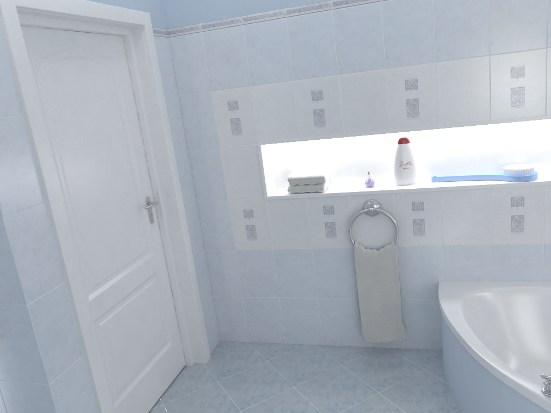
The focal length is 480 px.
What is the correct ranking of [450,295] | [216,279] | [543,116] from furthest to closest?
[216,279] > [450,295] > [543,116]

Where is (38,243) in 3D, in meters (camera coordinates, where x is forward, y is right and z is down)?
(1.79, -0.89, 0.14)

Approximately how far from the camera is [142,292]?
2638 mm

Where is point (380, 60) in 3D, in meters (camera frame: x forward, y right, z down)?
(2.52, 0.55, -0.77)

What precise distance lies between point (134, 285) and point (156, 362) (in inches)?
19.8

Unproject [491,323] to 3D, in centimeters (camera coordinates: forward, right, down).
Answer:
(256, 116, 63)

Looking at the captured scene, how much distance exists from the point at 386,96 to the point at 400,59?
0.65 feet

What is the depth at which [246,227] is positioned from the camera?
301 centimetres

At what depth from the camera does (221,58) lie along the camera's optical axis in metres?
2.75

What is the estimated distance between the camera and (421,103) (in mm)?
2520

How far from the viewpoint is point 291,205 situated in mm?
2881

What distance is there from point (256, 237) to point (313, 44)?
120 centimetres

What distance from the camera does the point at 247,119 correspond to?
2.81 m

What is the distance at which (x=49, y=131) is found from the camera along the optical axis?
80.2 inches

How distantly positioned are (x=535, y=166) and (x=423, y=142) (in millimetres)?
610

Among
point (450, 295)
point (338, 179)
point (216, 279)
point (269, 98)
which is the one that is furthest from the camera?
point (216, 279)

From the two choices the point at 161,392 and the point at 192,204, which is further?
the point at 192,204

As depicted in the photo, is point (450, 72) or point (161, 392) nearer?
point (450, 72)

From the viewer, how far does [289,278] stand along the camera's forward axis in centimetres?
302

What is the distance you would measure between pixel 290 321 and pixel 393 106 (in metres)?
1.49

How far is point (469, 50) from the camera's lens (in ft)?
7.84

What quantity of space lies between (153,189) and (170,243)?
35 cm
